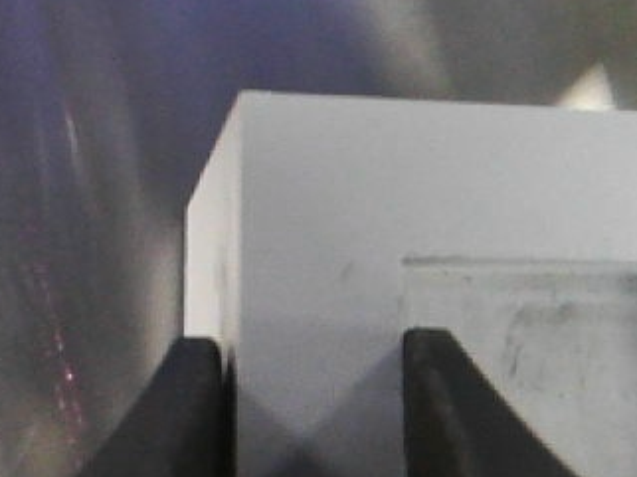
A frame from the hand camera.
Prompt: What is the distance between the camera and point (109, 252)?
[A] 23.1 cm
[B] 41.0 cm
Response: [A] 23.1 cm

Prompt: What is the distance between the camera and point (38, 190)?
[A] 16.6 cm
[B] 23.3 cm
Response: [B] 23.3 cm

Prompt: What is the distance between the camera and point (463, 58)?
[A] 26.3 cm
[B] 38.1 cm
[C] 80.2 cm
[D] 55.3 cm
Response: [A] 26.3 cm

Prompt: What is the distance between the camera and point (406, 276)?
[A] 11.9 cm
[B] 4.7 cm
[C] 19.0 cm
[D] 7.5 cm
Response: [A] 11.9 cm

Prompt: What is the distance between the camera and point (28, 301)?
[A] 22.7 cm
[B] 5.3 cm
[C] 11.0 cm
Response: [A] 22.7 cm

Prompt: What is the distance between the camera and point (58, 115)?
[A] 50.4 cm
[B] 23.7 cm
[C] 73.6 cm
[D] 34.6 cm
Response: [B] 23.7 cm

